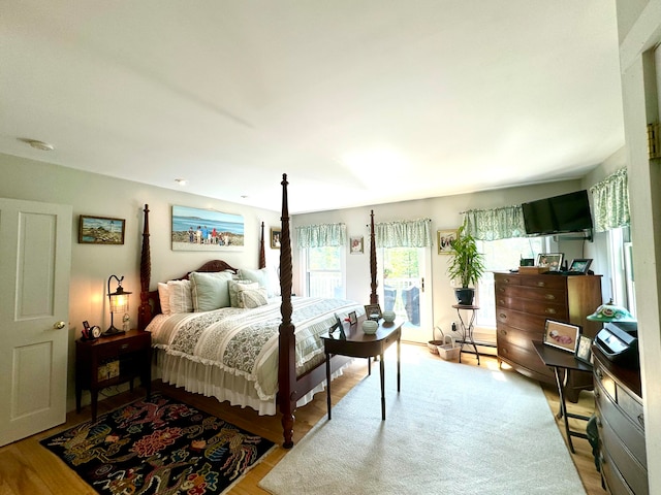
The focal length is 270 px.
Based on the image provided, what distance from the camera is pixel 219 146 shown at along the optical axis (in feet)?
7.52

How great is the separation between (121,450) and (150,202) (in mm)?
2559

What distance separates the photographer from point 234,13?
3.43ft

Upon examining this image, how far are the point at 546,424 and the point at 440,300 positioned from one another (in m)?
2.14

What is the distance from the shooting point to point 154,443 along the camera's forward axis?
212 centimetres

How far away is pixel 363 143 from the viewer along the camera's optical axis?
2264 mm

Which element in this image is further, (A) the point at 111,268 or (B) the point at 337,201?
(B) the point at 337,201

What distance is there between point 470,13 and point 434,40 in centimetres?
16

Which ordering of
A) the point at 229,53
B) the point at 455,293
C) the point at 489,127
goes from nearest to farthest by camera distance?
the point at 229,53 → the point at 489,127 → the point at 455,293

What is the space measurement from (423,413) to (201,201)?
3.83 meters

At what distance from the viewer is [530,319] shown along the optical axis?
9.59ft

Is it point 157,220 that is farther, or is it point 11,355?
point 157,220

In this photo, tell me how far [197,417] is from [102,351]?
1065mm

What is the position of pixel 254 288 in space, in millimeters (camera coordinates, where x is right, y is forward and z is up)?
(-1030, 3678, -554)

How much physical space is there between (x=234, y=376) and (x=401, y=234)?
3.25 m

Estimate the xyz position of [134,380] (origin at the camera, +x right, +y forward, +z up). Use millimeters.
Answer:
(-2239, 3100, -1518)

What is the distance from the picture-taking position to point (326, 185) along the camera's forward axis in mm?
3475

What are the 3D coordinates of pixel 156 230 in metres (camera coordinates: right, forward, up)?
(-2.20, 3.42, 0.22)

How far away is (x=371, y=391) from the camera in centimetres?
288

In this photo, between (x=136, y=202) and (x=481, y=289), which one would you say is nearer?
(x=136, y=202)

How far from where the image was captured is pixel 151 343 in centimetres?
289

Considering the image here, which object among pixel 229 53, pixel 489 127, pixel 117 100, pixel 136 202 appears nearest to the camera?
pixel 229 53

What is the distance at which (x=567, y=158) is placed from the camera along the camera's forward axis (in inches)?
106
